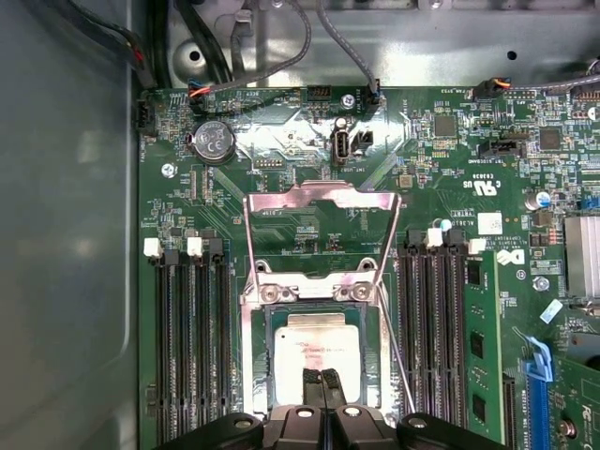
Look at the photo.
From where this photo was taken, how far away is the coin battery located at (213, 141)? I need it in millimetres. Depth: 189 millimetres.
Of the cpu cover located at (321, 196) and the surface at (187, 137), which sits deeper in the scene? The surface at (187, 137), it's more distant.
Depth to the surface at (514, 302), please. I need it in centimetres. It's 19.5 centimetres away.
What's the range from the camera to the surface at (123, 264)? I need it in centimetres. 18.1 centimetres or so.
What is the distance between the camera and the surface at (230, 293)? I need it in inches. It's about 7.5 inches away.
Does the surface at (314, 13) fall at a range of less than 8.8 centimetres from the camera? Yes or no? No.
